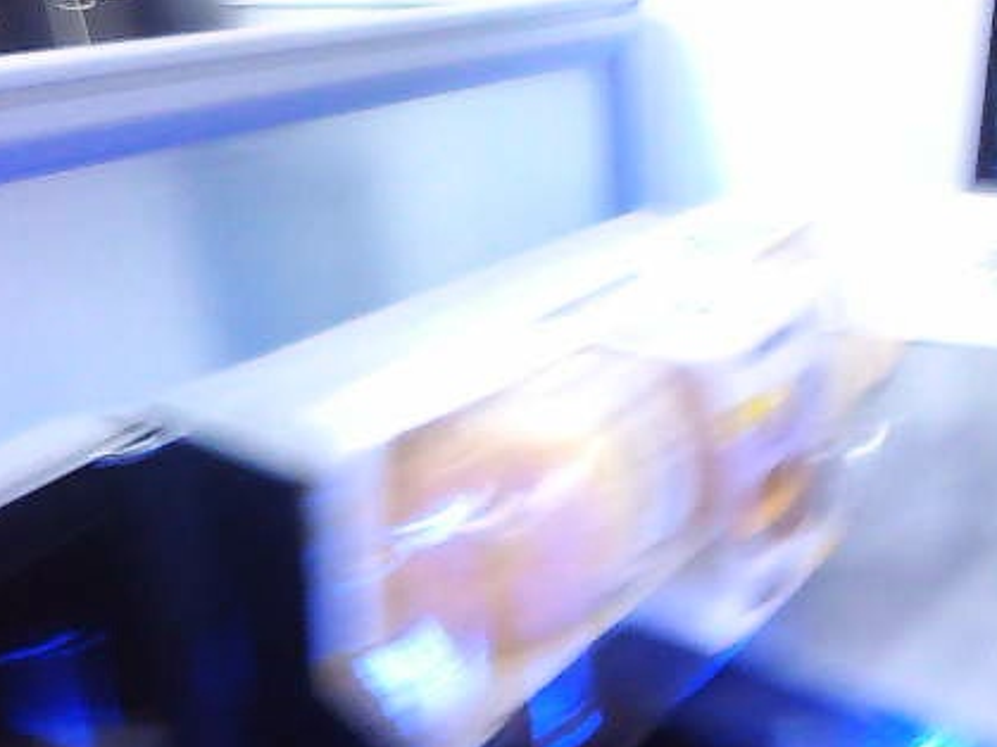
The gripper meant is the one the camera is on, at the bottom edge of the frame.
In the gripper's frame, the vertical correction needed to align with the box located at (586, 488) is 2 inches down.
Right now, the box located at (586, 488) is 4 inches from the gripper tips.
